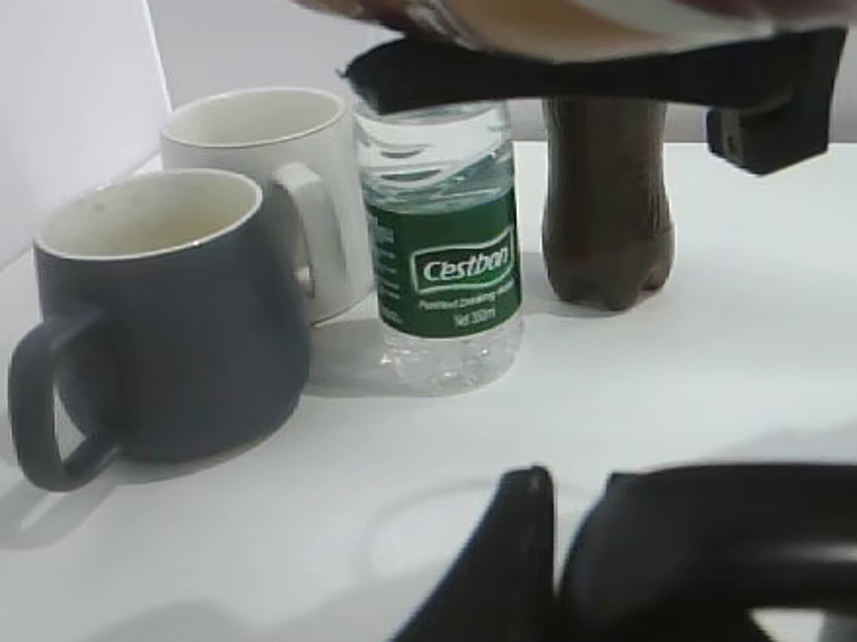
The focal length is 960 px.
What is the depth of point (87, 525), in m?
0.32
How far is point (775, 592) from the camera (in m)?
0.07
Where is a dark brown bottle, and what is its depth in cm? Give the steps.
Location: (607, 212)
Opposite edges: (546, 204), (668, 204)
Span in the image = 668 − 546 = 122 px
Physical span ≈ 5.3 cm
Depth = focal length × physical span / span in the image = 960 × 5.3 / 122 = 41.7 cm
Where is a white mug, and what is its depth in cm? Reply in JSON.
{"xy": [286, 137], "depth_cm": 39.6}
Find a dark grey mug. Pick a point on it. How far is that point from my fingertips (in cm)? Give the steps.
Where the fingertips would meet: pixel (576, 564), depth ≈ 12.0 cm
Dark grey mug: pixel (169, 343), depth ≈ 31.8 cm
Forward = object depth − fingertip depth = 31.8 − 12.0 = 19.8 cm
Right of the fingertips ≈ -13.0 cm
Down from the fingertips ≈ -1.5 cm
Distance = √(forward² + right² + down²) = √(19.8² + (-13.0)² + (-1.5)²) = 23.7 cm
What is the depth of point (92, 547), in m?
0.31
